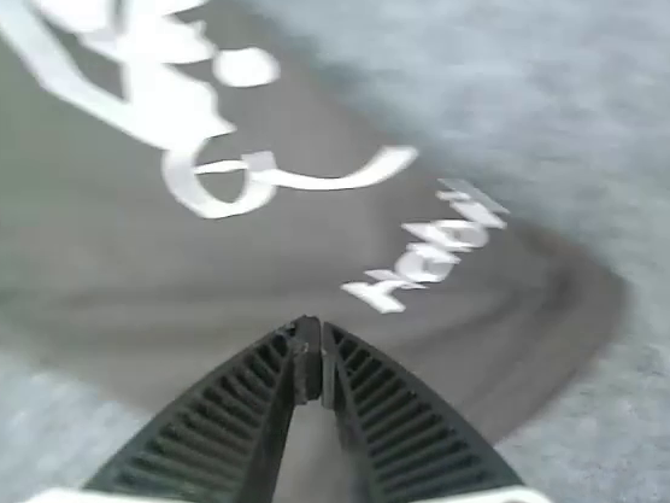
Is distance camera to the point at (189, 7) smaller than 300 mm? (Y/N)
Y
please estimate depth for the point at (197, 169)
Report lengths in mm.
Maybe 180 mm.
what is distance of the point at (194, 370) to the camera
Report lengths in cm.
I'd say 21.2 cm.
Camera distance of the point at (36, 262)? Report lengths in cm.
About 19.4 cm from the camera.
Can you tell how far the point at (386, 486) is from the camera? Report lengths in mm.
The point at (386, 486) sits about 83 mm away.
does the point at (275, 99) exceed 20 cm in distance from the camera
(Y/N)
N
